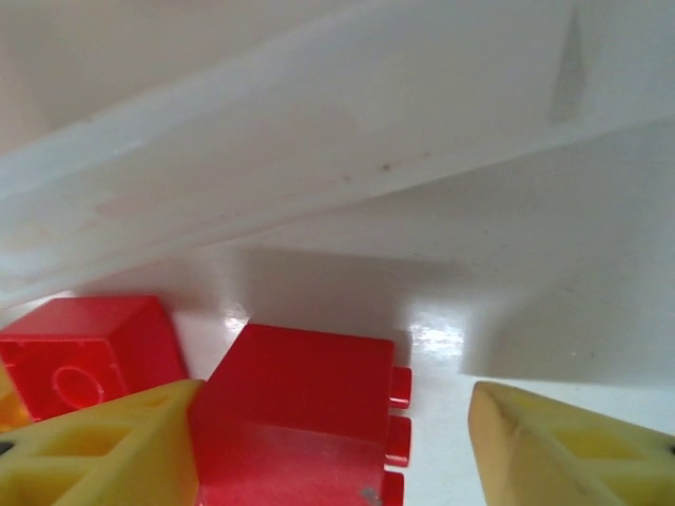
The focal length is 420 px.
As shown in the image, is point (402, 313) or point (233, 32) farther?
point (402, 313)

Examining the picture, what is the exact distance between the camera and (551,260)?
0.285ft

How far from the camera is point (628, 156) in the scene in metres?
0.08

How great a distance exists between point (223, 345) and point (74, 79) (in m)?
0.07

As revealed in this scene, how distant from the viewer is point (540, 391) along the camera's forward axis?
10.0cm

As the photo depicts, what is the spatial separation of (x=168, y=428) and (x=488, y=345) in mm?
71

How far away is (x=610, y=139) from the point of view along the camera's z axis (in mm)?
76

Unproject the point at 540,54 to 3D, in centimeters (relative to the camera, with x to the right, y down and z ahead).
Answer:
(3.6, -3.5, 7.3)

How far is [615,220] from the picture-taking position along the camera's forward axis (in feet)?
0.27

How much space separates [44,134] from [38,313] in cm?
4.3

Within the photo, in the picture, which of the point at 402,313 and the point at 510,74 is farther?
the point at 402,313

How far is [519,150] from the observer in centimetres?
8.0

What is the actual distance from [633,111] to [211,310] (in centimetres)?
10.0

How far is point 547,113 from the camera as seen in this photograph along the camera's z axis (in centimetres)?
7.6

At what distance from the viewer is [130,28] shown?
0.265 ft

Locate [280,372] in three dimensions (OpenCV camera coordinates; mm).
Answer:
(-12, 25, 88)

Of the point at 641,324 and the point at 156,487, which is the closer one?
the point at 156,487

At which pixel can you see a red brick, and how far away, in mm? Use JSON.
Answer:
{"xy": [295, 411], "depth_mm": 78}
